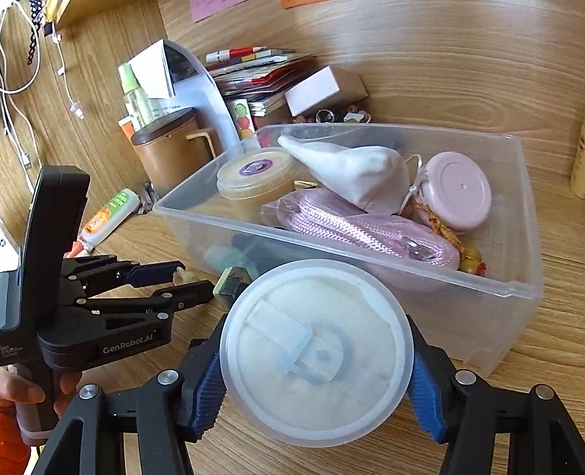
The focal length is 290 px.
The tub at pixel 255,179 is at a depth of 21.6 cm.
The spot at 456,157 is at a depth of 18.5 cm.
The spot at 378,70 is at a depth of 30.3 cm.
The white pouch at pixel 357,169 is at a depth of 16.7 cm.
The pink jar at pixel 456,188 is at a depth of 17.7 cm.
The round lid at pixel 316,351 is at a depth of 8.5 cm.
